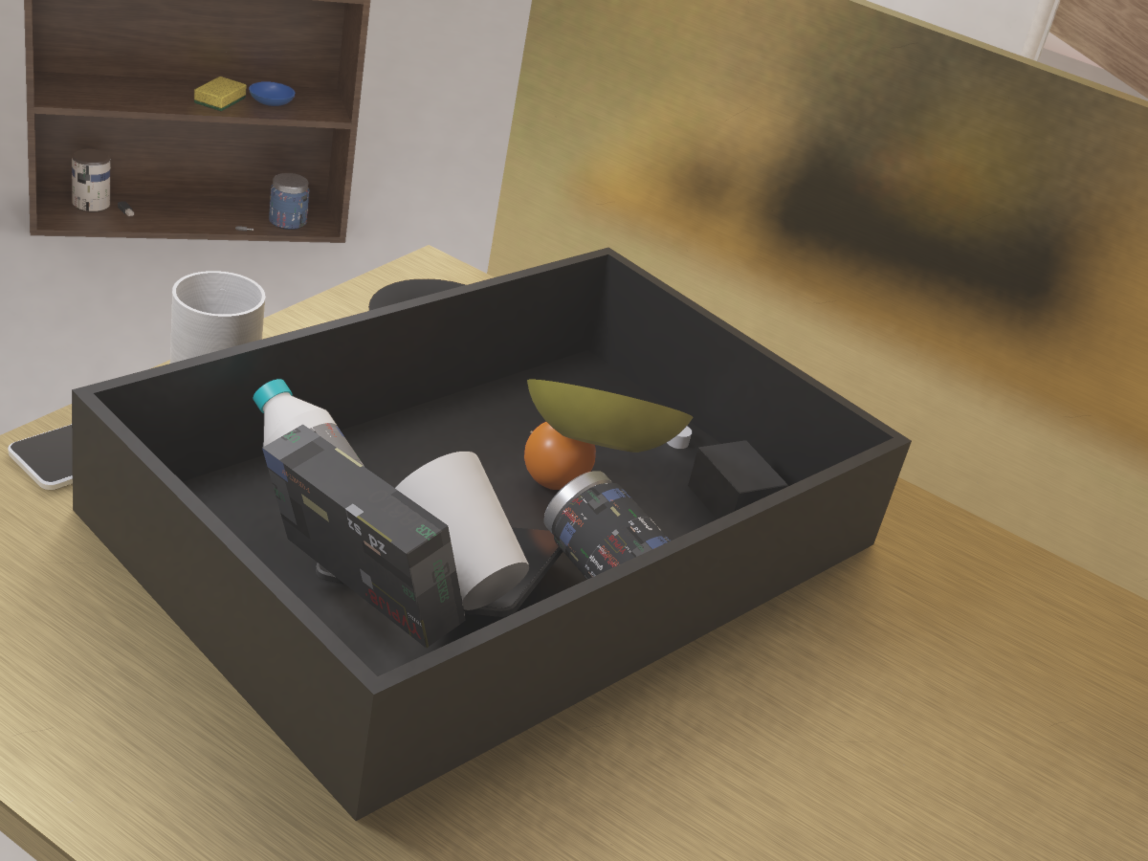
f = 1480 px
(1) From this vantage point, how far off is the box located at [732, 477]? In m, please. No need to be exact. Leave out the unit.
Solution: 1.4
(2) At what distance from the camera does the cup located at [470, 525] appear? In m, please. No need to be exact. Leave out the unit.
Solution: 1.1
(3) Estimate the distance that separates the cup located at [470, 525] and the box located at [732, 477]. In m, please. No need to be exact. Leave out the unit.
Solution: 0.3
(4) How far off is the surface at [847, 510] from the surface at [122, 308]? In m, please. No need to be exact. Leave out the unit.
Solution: 1.8
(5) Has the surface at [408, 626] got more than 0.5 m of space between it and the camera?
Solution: yep
